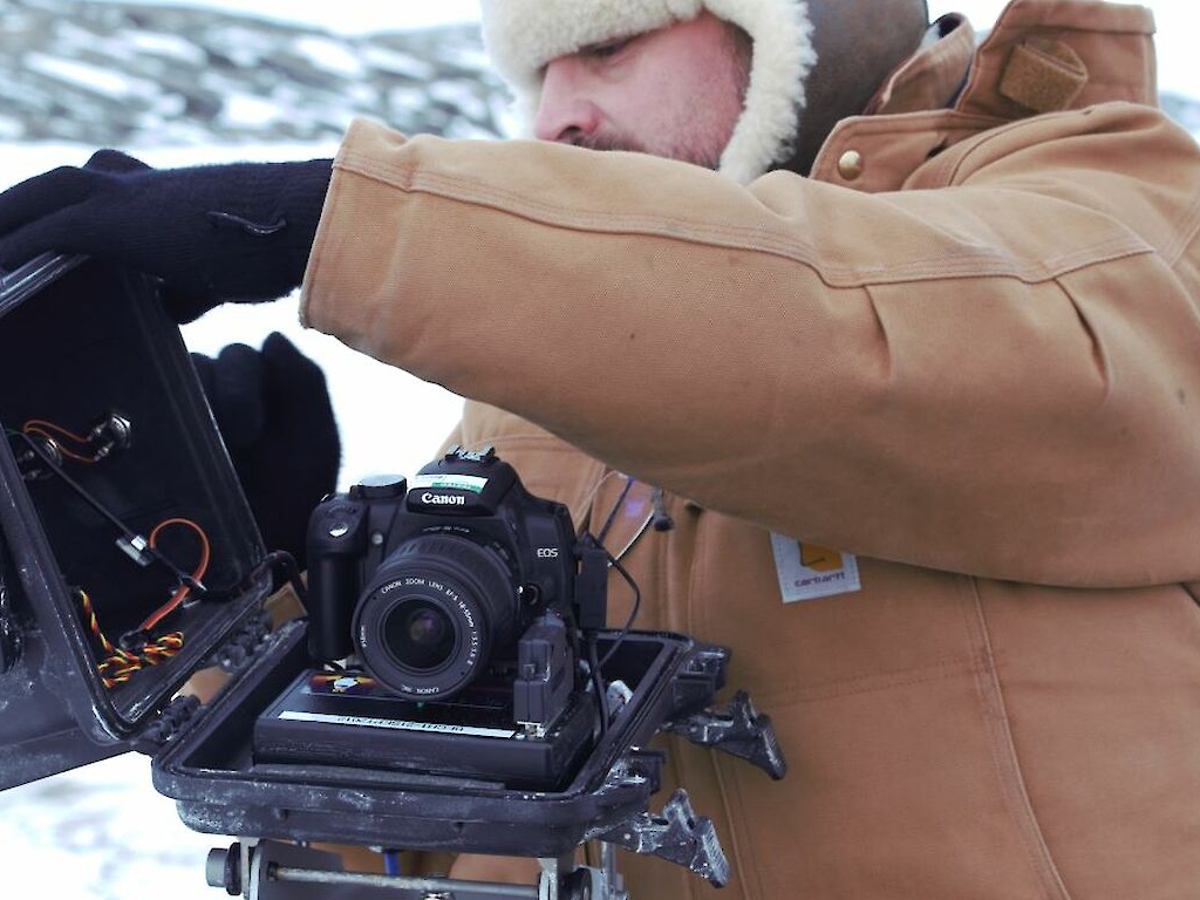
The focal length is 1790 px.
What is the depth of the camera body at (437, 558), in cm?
108.4
